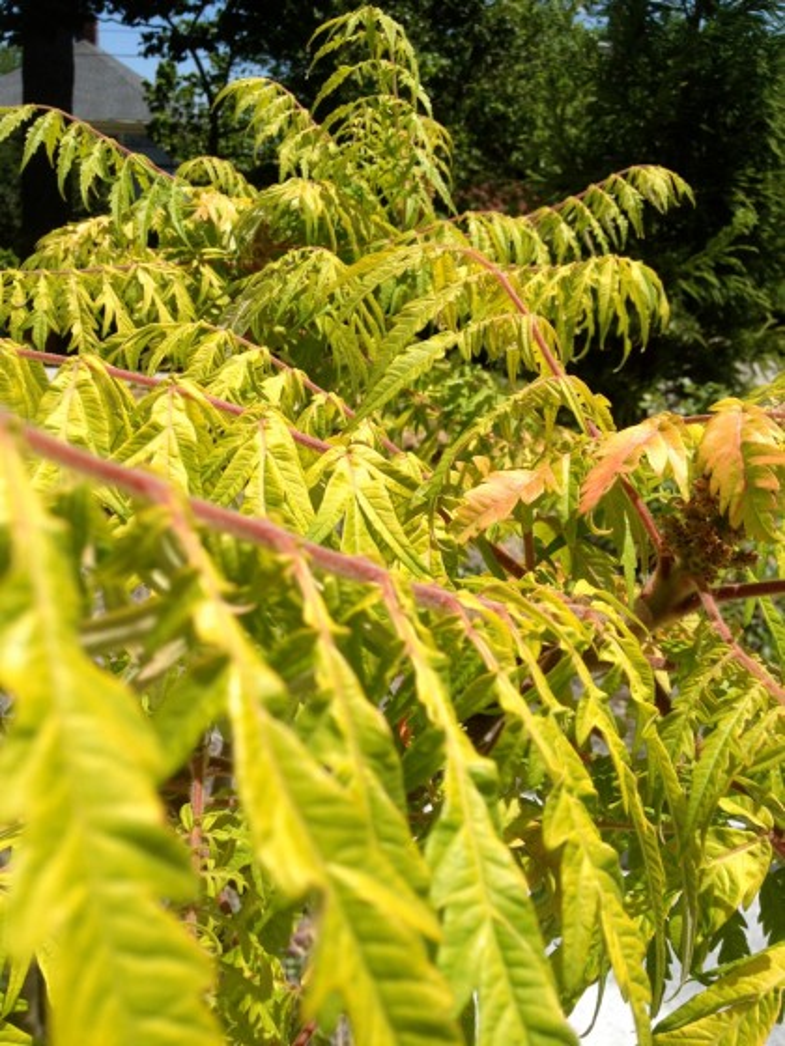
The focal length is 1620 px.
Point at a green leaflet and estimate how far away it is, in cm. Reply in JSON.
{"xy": [485, 891], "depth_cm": 42.0}
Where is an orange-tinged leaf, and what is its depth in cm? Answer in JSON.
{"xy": [630, 454], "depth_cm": 64.0}
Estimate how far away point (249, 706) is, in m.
0.371
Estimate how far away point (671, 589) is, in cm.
72.4
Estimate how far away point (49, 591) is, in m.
0.351
